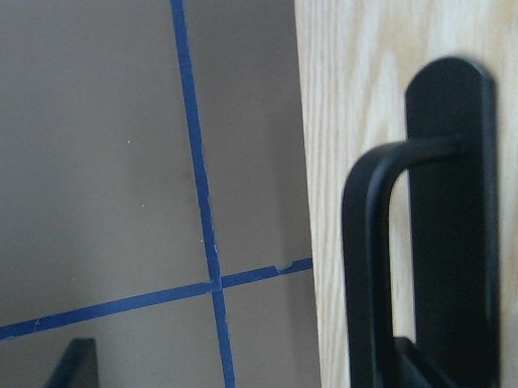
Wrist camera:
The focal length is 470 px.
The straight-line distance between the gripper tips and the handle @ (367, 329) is 4.4 centimetres.
